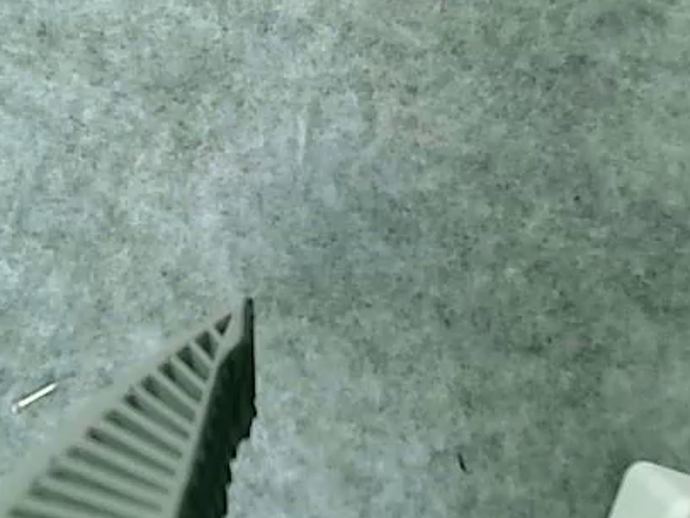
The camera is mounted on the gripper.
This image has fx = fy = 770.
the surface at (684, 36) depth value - 14.0 cm
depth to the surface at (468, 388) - 14.8 cm
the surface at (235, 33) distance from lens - 13.5 cm
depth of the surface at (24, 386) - 14.6 cm
